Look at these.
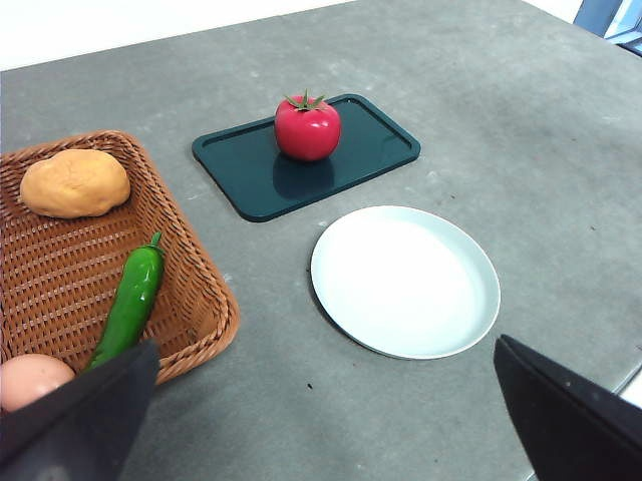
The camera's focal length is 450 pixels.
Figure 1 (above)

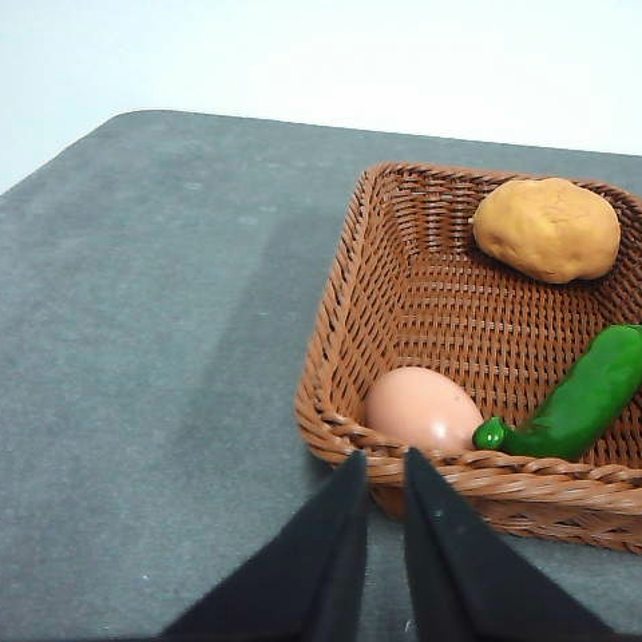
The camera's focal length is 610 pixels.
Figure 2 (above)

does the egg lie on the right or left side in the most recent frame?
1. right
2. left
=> 1
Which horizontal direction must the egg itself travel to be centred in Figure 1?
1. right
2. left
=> 1
